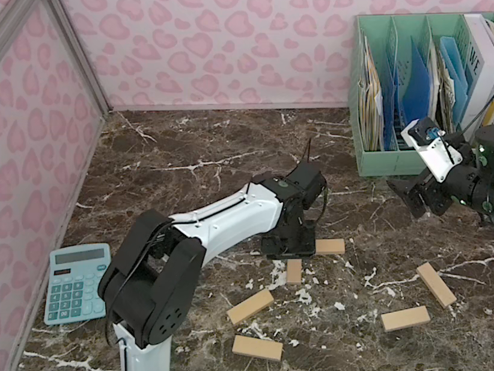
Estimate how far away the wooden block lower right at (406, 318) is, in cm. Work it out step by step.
Edge pixels: (382, 323), (429, 314)
Actual span ≈ 9.5 cm
Span in the image = √((429 − 382)² + (323 − 314)²) = 48 px
Focal length ≈ 450 px
Depth = focal length × actual span / span in the image = 450 × 9.5 / 48 = 89.1 cm
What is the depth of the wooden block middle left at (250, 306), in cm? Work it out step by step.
Edge pixels: (229, 318), (271, 294)
Actual span ≈ 9.2 cm
Span in the image = √((271 − 229)² + (318 − 294)²) = 48 px
Depth = focal length × actual span / span in the image = 450 × 9.2 / 48 = 86.2 cm
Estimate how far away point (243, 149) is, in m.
1.15
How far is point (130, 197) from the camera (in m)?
1.06
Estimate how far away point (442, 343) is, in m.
0.84
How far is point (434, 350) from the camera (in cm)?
83.7
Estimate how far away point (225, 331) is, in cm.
85.8
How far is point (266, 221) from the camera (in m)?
0.65
